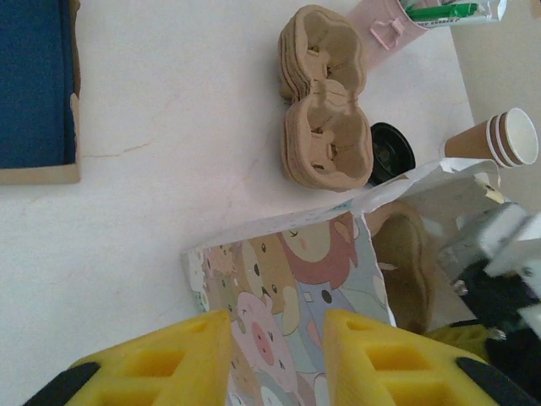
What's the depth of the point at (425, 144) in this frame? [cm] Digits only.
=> 56.8
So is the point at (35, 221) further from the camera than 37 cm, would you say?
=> No
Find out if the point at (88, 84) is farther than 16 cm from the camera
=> Yes
